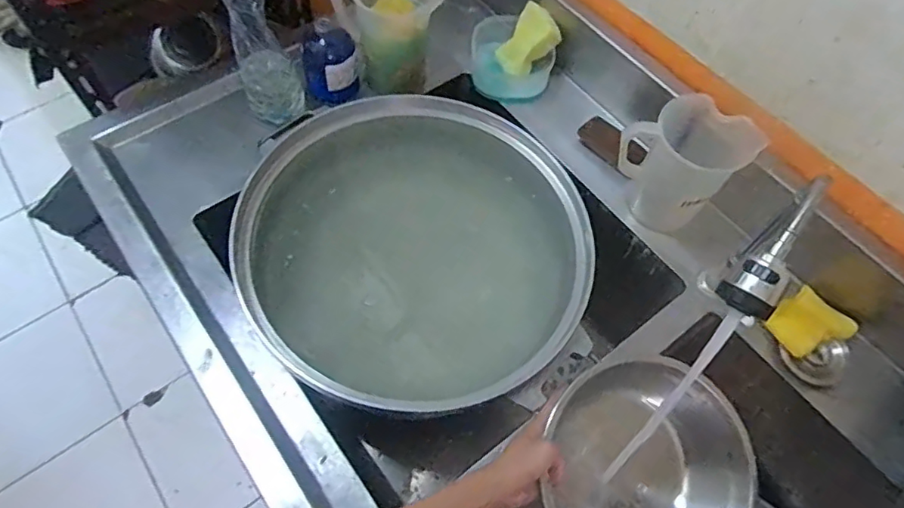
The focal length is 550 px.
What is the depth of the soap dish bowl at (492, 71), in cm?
91.3
